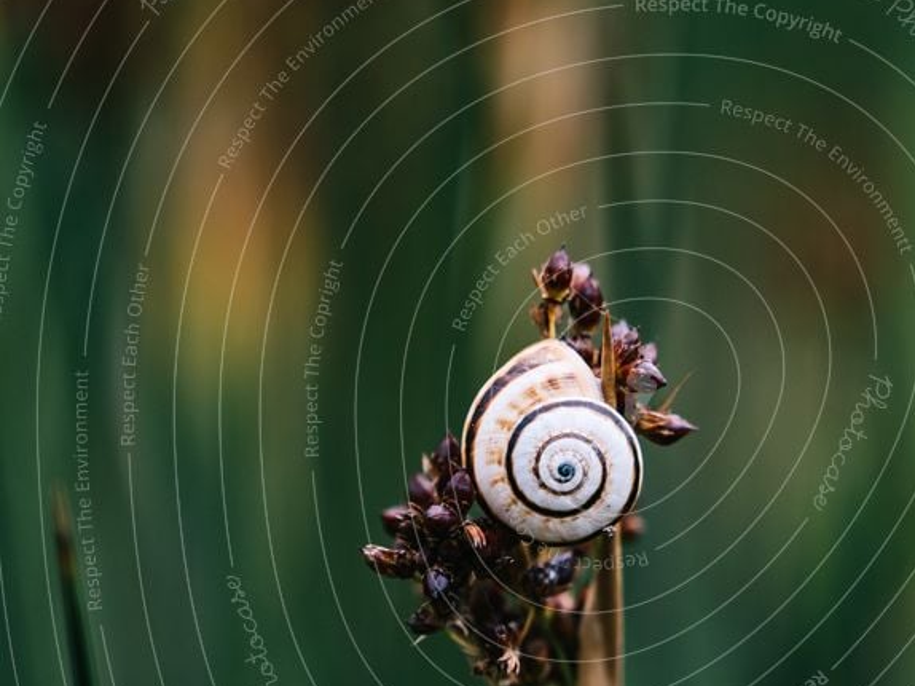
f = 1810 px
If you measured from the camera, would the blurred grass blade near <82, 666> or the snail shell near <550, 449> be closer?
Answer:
It's the snail shell.
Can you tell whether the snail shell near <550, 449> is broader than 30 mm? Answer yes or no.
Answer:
No
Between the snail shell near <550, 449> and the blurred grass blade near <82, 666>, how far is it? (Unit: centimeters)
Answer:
Around 5.3 cm.
